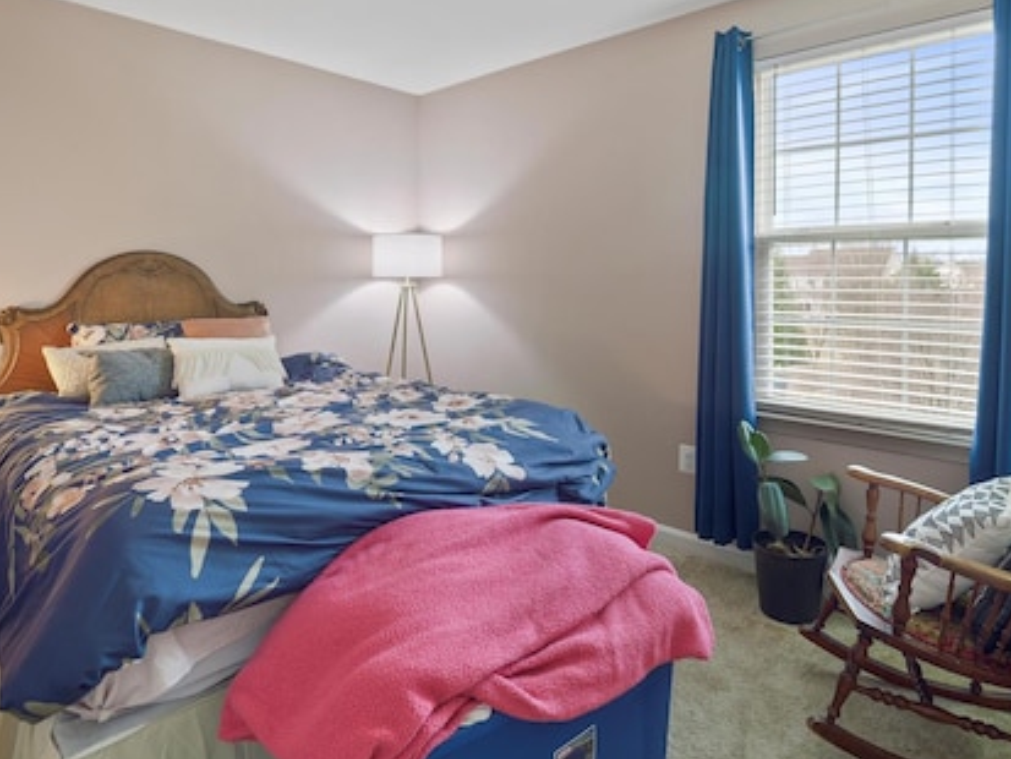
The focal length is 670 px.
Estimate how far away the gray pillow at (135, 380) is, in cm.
278.1
